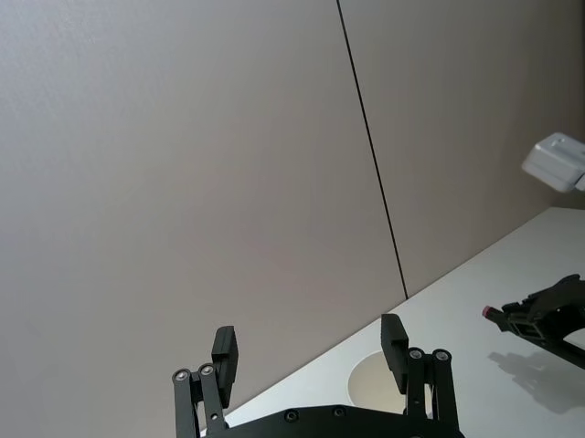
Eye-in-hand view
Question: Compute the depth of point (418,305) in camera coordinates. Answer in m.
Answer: 0.60 m

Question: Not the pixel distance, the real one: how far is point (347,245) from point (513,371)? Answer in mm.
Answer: 262 mm

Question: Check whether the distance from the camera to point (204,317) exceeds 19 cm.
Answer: yes

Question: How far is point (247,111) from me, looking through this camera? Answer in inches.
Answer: 18 in

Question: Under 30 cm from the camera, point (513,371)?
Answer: no

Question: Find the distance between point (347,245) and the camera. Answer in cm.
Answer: 55 cm

